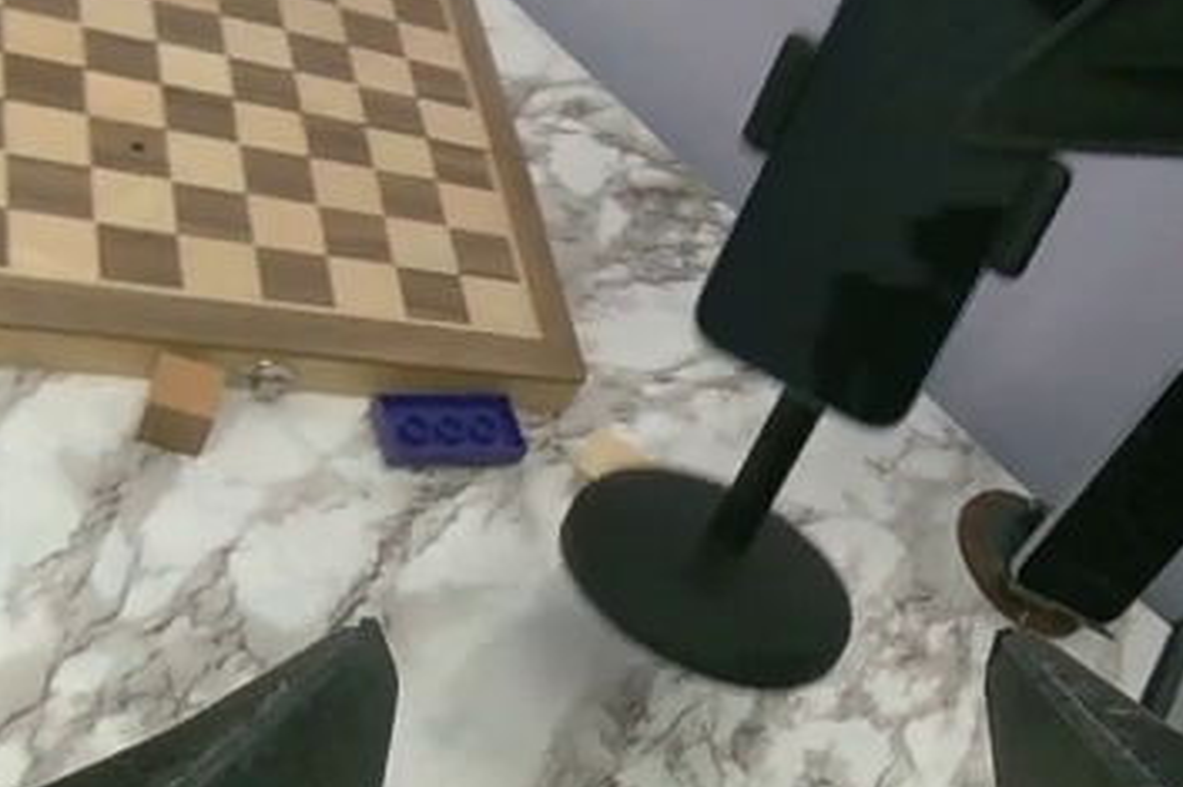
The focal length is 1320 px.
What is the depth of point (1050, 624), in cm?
71.7
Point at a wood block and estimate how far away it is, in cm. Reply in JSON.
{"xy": [185, 390], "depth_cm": 48.9}
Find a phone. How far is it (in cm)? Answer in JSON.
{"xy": [1104, 547], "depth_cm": 66.7}
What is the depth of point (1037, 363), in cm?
79.4
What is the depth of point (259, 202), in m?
0.562
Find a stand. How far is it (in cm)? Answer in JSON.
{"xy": [685, 564], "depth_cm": 45.8}
